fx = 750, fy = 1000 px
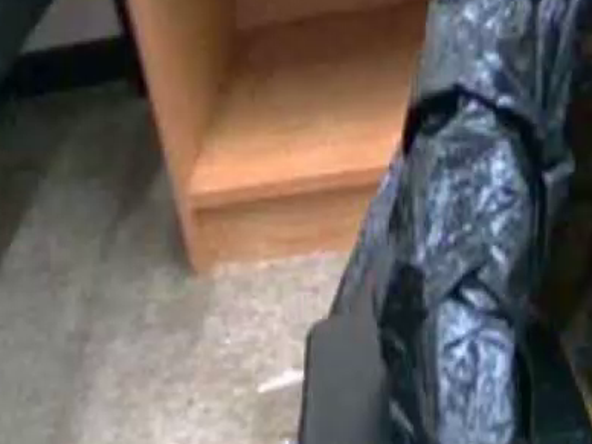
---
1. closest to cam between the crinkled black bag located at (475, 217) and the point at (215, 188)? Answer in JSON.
{"value": "crinkled black bag located at (475, 217)"}
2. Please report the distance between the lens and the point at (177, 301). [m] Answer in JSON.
{"value_m": 0.735}
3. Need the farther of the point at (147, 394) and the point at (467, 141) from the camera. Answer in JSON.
{"value": "point at (147, 394)"}
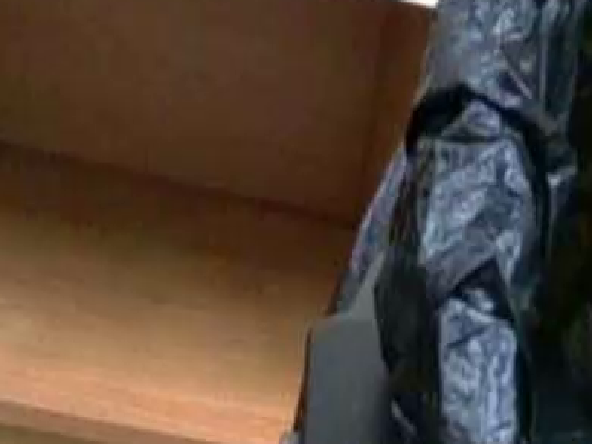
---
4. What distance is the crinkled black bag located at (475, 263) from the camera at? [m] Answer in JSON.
{"value_m": 0.101}
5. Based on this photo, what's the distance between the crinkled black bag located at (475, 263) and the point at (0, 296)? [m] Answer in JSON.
{"value_m": 0.490}
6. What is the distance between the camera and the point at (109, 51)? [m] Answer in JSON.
{"value_m": 0.694}
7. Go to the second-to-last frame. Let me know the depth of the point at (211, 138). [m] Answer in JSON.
{"value_m": 0.786}
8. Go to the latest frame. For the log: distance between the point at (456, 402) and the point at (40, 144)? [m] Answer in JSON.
{"value_m": 0.687}
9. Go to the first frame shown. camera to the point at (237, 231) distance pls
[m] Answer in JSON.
{"value_m": 0.747}
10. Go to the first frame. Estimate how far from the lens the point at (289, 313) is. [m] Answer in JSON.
{"value_m": 0.693}
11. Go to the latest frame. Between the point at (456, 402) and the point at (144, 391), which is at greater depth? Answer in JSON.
{"value": "point at (144, 391)"}
